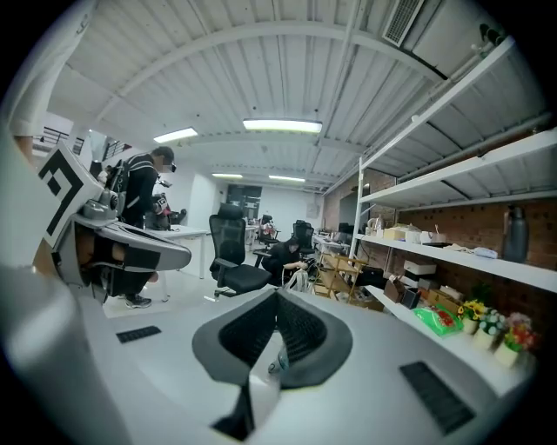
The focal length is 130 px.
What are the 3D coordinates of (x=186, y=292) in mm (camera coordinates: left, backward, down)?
(1135, -1355, 839)

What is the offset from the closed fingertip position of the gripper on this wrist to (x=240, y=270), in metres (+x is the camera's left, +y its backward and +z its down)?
(0.390, -1.254, 0.437)

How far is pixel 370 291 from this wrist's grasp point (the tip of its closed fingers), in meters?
1.23

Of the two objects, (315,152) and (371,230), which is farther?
(315,152)

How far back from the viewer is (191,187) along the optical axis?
153.65 inches

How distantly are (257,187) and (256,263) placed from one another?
3.91 m

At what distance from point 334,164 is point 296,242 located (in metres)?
2.75

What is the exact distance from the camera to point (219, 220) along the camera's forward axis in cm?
131.7

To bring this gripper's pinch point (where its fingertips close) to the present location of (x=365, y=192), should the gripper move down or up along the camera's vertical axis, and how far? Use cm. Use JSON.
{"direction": "up", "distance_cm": 47.9}

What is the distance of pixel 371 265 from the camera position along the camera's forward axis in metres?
1.83

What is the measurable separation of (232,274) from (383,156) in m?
1.90

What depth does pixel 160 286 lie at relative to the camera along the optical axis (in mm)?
1051

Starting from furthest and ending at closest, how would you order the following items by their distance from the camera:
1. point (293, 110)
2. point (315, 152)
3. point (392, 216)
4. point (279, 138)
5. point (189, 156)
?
1. point (189, 156)
2. point (315, 152)
3. point (279, 138)
4. point (293, 110)
5. point (392, 216)

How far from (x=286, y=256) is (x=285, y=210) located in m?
3.10

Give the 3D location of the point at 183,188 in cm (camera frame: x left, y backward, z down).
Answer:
(324.5, -389.0, -130.2)

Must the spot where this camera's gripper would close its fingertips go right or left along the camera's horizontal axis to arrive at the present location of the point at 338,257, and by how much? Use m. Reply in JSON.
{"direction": "right", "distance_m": 0.579}

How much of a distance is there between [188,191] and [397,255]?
5.45 m

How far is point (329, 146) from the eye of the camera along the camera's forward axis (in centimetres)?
228.8

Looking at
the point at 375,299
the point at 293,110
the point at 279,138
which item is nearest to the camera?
the point at 375,299

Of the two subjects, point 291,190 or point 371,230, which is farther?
point 291,190

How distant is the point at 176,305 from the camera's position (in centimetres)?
107.8

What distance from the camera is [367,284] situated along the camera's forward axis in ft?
3.23

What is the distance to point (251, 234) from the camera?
395.2 centimetres

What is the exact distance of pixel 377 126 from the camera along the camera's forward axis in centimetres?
158.1

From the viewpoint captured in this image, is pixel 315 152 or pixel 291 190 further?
pixel 291 190

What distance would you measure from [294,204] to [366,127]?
3468 millimetres

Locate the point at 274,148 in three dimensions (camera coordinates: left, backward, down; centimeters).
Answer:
(6.6, -304.3, -196.8)
